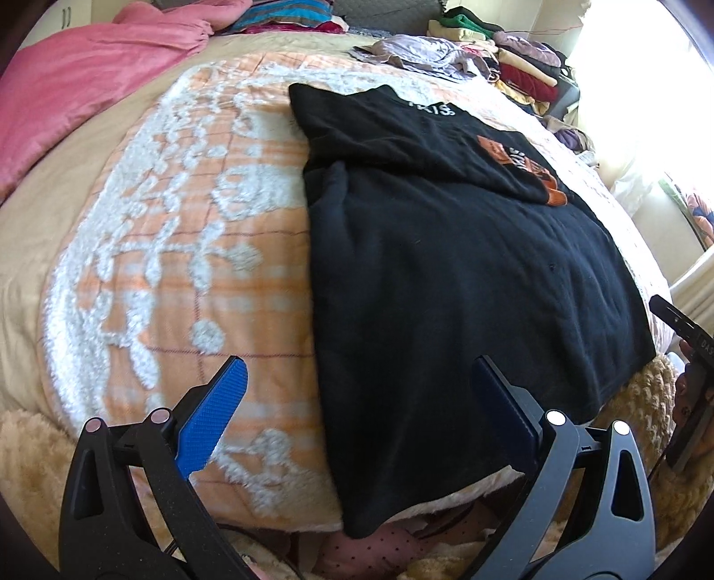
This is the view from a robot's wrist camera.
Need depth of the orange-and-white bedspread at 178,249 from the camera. 5.7 inches
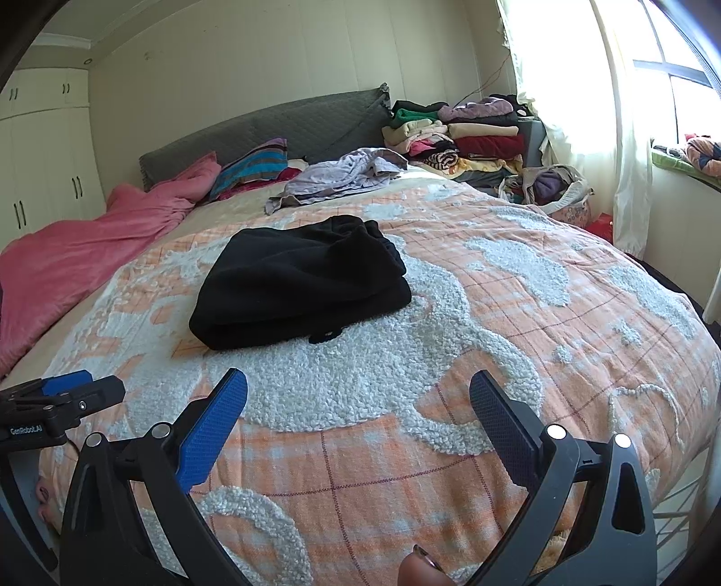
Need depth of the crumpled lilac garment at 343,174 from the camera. 33.8 inches
